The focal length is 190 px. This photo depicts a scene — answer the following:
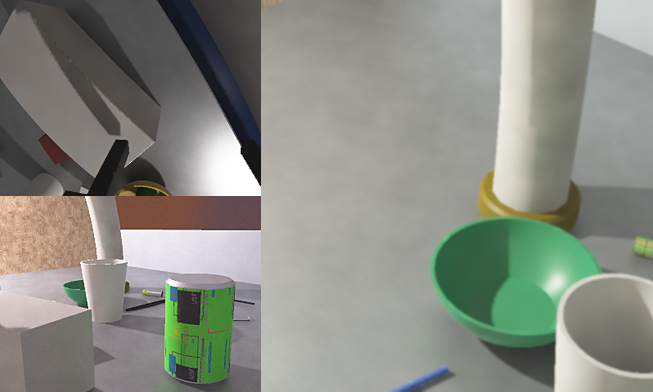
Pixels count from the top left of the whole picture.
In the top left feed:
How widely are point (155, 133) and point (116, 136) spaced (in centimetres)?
3.6

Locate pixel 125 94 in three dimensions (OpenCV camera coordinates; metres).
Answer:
(-0.005, -0.003, 0.192)

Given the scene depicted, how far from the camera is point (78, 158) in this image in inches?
7.35

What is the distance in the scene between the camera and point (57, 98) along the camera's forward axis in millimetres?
171

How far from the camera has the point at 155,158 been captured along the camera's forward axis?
26.6 cm

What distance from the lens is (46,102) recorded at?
0.176 metres

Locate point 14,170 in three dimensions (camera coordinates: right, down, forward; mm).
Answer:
(-264, 155, 358)

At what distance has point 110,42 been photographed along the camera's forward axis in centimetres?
23.3

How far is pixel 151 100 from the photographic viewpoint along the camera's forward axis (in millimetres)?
236

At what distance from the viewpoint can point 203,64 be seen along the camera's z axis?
3.125 feet

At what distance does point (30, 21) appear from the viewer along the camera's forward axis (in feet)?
0.515

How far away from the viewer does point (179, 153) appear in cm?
25.6

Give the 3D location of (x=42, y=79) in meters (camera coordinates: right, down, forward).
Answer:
(-0.084, -0.016, 0.170)
